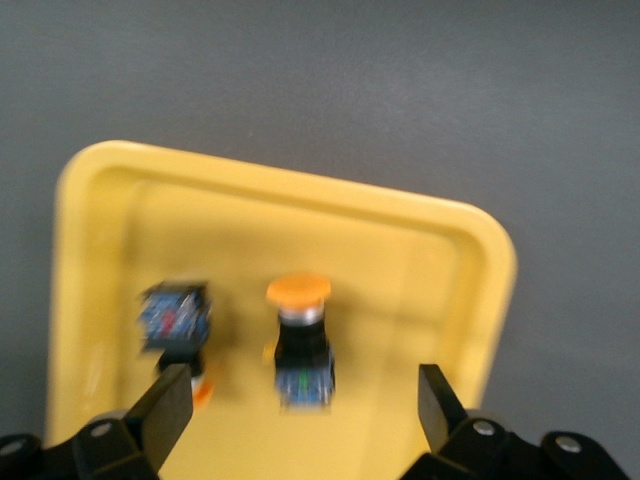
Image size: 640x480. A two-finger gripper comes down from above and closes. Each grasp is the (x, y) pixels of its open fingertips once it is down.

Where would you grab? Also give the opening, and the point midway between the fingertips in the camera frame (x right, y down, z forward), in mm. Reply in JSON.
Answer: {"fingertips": [[264, 333], [348, 332]], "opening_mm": 56, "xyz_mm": [-11, 60, 256]}

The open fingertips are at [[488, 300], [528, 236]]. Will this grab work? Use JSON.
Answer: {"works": false, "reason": "finger_hits_object"}

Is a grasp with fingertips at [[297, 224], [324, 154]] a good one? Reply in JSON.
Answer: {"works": true}

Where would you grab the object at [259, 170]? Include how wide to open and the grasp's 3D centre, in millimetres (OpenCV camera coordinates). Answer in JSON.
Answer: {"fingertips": [[289, 220], [300, 153]], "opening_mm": 42, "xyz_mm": [-17, -34, 241]}

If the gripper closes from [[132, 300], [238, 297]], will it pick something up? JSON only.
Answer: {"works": true}

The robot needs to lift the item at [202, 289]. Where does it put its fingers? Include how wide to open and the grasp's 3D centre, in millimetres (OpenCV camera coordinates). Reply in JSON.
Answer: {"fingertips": [[137, 308], [236, 315]], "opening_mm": 69, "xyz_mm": [-92, 47, 260]}

